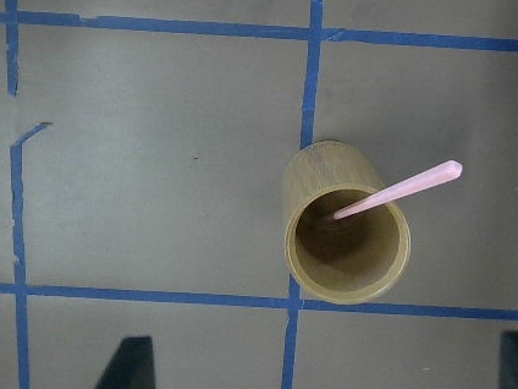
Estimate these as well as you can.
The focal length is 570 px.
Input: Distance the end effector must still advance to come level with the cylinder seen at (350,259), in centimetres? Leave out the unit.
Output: 26.0
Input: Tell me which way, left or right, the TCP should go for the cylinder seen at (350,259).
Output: right
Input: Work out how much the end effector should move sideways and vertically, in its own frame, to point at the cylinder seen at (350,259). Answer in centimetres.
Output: right 3.9 and down 6.0
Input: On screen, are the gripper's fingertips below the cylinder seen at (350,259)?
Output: yes
